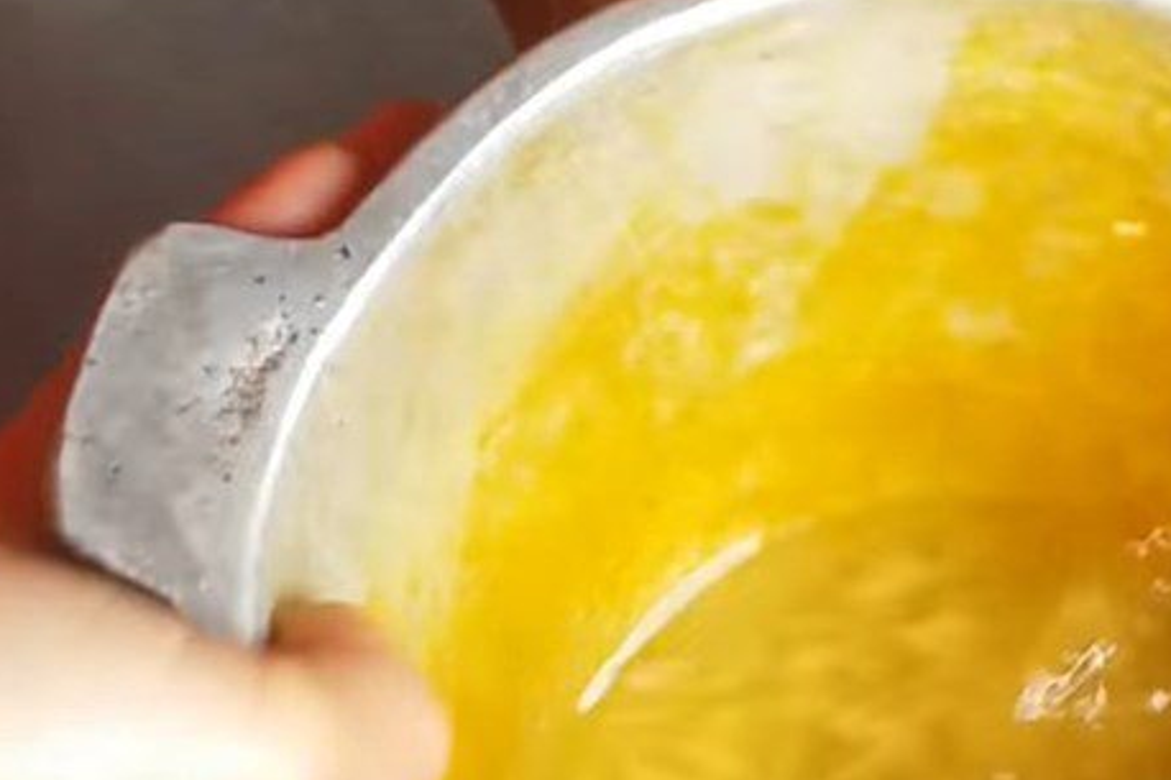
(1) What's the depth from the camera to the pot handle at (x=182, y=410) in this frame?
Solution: About 45.3 centimeters.
